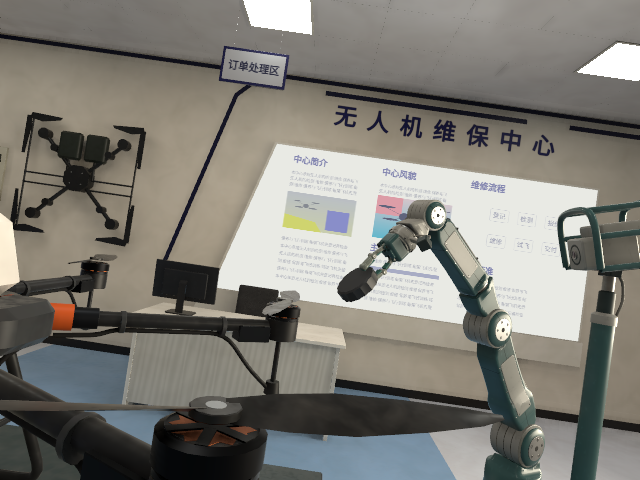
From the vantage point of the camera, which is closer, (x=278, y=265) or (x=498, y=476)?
(x=498, y=476)

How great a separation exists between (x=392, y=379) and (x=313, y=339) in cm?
182.2

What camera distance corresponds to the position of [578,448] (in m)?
1.10

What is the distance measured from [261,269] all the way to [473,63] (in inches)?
116.03

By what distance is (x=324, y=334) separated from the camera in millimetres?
3757

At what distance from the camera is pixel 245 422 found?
1.344 feet

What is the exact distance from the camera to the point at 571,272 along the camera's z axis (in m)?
4.86

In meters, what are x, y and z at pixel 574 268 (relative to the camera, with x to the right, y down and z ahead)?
(0.654, 0.073, 1.141)

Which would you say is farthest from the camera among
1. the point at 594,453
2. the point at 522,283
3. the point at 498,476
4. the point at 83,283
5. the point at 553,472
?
the point at 522,283

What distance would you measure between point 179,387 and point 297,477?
236.0 cm

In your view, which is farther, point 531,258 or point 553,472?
point 531,258

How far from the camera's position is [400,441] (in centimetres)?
365.2

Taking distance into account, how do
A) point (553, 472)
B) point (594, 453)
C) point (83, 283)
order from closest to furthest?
1. point (594, 453)
2. point (83, 283)
3. point (553, 472)

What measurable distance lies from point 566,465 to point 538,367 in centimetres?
136.3

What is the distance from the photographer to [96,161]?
484.2 cm

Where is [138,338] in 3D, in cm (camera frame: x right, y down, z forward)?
(-142.3, 77.2, 348.2)

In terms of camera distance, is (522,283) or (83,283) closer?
(83,283)

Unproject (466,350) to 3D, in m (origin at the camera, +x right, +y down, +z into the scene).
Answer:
(1.616, 1.219, 4.902)

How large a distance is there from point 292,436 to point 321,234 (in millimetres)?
2159

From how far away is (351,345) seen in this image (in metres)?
4.91

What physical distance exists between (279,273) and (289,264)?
148 mm

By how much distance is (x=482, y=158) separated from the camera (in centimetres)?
495.9

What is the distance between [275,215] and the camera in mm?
4900
